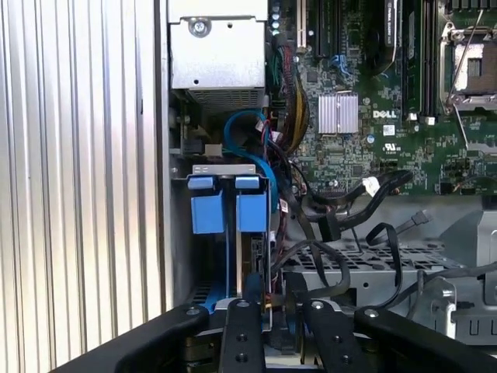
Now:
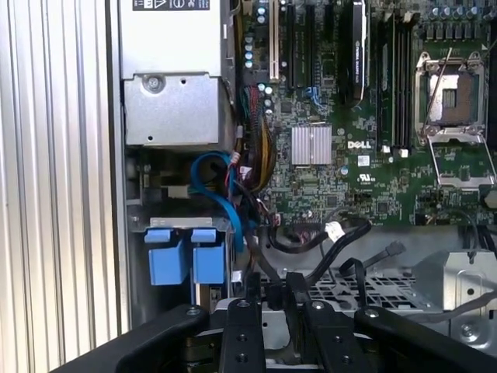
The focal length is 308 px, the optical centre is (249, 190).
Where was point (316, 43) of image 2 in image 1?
[342, 13]
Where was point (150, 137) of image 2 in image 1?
[196, 81]
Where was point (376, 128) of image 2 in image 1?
[401, 98]
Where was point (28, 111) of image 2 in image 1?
[52, 82]
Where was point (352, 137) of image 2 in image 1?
[377, 107]
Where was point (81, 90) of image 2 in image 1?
[106, 61]
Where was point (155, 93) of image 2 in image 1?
[201, 37]
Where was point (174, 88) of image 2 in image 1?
[220, 33]
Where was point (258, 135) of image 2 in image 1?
[293, 94]
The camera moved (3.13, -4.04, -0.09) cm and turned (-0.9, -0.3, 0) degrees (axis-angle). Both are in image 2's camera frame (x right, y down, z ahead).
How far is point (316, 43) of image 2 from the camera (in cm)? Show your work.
Match in image 1: (342, 13)
Lens distortion: small
Without the rotation = (342, 13) rotated by (0.9, 0.3, 0) degrees = (345, 6)
Disparity in y = 6 - 43 = -37 px
Pixels from centre = 6 - 190 = -184 px
Depth = (focal length * move down - pixels from centre * move ahead) / disparity = (308 * (-4.04) - (-184) * (-0.09)) / (-37) = (-1244.32 - 16.56) / (-37) = -1260.88 / (-37) = 34.1 cm
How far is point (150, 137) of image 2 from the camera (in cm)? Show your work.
Match in image 1: (196, 81)
Lens distortion: small
Without the rotation = (196, 81) rotated by (0.9, 0.3, 0) degrees = (197, 76)
Disparity in y = 76 - 137 = -61 px
Pixels from centre = 76 - 190 = -114 px
Depth = (focal length * move down - pixels from centre * move ahead) / disparity = (308 * (-4.04) - (-114) * (-0.09)) / (-61) = (-1244.32 - 10.26) / (-61) = -1254.58 / (-61) = 20.6 cm
